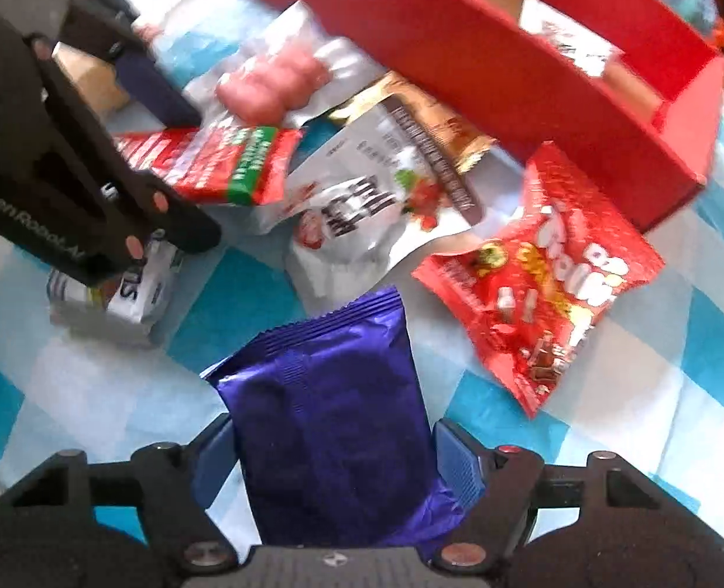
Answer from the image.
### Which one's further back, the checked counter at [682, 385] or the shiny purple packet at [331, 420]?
The checked counter.

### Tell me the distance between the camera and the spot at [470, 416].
Approx. 163 mm.

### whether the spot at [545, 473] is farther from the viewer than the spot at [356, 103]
No.

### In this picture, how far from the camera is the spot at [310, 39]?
Approx. 195 mm.

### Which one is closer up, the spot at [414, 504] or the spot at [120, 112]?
The spot at [414, 504].

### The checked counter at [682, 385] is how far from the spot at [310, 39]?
Approx. 258 mm.

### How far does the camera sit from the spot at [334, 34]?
Approx. 195 mm.

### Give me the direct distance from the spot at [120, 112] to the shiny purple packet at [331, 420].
Approx. 194 mm.

